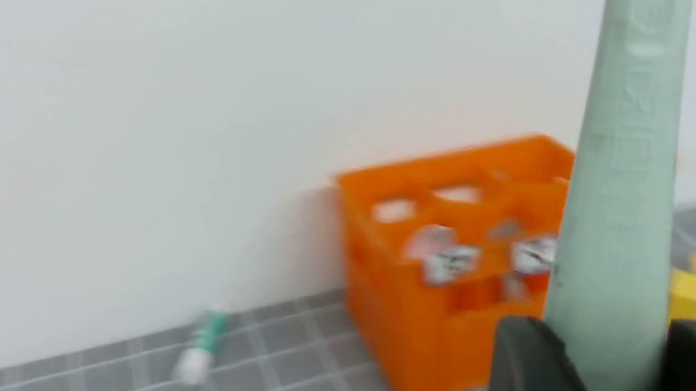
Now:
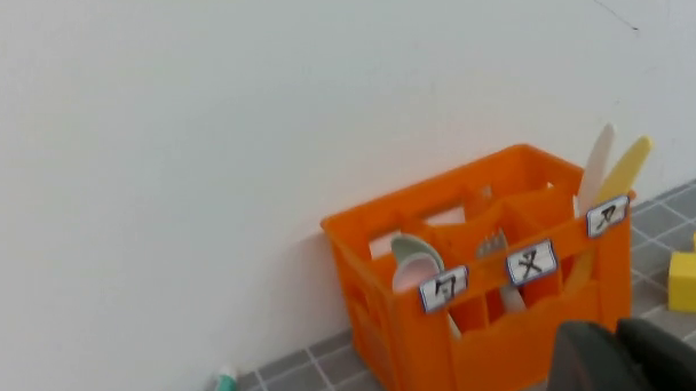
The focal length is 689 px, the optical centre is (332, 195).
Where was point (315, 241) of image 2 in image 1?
[323, 195]
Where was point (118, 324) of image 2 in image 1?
[122, 246]
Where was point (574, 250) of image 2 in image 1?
hidden
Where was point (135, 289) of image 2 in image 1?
[144, 216]
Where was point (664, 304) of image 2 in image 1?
hidden
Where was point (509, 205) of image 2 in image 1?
[525, 193]
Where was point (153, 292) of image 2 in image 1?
[162, 221]
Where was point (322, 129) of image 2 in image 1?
[352, 88]
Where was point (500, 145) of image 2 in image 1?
[523, 132]
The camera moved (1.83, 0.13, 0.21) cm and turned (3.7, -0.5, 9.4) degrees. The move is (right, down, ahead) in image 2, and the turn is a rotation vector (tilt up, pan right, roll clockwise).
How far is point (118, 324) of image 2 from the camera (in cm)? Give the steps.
Same point in image 1: (122, 246)
Lens distortion: small
Without the rotation = (122, 246) rotated by (-3.7, 0.5, -9.4) degrees = (142, 324)
Disparity in x = 142 - 118 = 24 px
Pixels from centre = 142 - 332 = -190 px
Depth = (focal length × move right - pixels from centre × move ahead) / disparity = (689 × 1.83 - (-190) × 0.21) / 24 = (1260.87 - (-39.9)) / 24 = 1300.77 / 24 = 54.2 cm
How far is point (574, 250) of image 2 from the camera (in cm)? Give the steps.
Same point in image 1: hidden, so can't triangulate
Depth ≈ 49.0 cm
